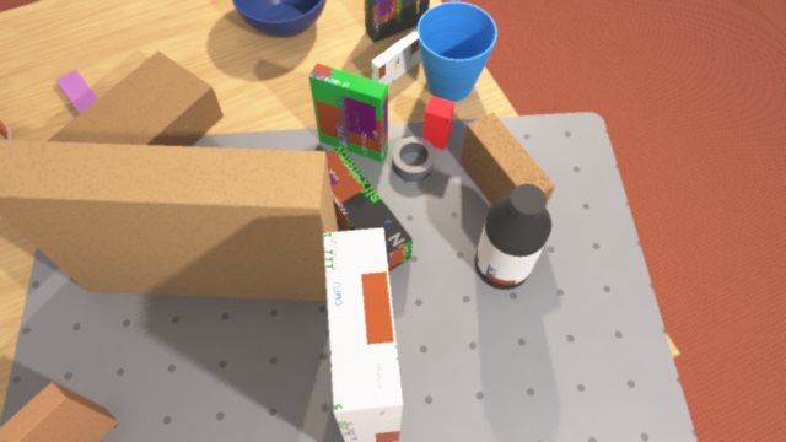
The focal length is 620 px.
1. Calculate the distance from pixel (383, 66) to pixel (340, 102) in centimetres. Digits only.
11.1
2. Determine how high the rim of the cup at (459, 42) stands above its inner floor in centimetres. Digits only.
8.5
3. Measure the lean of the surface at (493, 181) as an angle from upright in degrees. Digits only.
0
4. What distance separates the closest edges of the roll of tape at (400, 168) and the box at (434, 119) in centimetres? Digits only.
0.5
